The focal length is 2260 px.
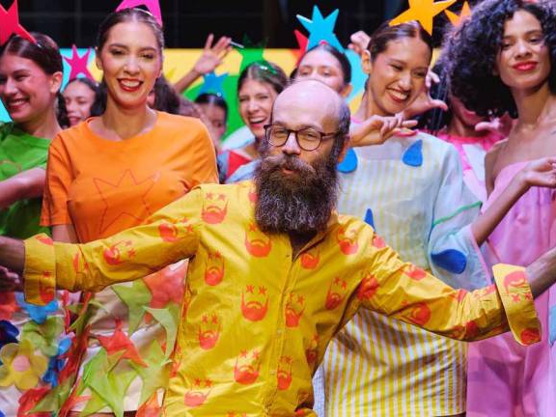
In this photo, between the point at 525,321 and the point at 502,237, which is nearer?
the point at 525,321

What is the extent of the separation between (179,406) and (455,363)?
1.71m

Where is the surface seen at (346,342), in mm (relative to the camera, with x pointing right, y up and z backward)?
(228, -449, -7583)

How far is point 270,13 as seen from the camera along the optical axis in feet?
54.8

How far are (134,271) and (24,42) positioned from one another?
8.83ft

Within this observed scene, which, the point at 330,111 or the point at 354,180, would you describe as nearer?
the point at 330,111

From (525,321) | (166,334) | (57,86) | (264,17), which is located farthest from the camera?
(264,17)

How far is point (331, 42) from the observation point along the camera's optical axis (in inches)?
396

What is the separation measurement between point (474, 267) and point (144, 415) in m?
1.33

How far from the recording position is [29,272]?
588 cm

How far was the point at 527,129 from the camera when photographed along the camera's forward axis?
806 cm

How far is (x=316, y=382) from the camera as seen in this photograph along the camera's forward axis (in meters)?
10.3

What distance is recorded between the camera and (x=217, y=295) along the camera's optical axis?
6194 millimetres

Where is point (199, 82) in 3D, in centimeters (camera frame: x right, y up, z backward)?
(-48, 78, -1391)

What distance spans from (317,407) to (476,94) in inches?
75.9

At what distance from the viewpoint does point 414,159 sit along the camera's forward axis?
307 inches

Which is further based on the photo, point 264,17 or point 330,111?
point 264,17

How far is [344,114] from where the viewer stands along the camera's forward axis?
673 centimetres

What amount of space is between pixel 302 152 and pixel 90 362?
116cm

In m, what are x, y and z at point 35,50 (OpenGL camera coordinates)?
(-0.94, 0.61, -8.71)

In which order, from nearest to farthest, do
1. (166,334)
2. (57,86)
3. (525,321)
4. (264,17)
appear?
(525,321)
(166,334)
(57,86)
(264,17)

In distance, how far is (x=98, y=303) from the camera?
7.30 m

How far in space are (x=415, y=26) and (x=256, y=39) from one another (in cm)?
852
